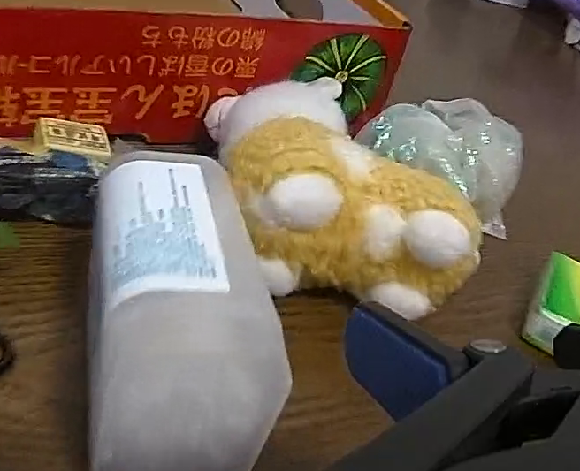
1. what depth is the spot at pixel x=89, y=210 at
Approx. 24 cm
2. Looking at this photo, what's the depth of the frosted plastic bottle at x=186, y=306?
Approx. 15 cm
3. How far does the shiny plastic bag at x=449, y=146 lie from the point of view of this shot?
Approx. 29 cm
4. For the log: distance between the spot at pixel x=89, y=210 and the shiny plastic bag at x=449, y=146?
Approx. 16 cm
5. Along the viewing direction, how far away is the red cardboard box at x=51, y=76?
Approx. 26 cm
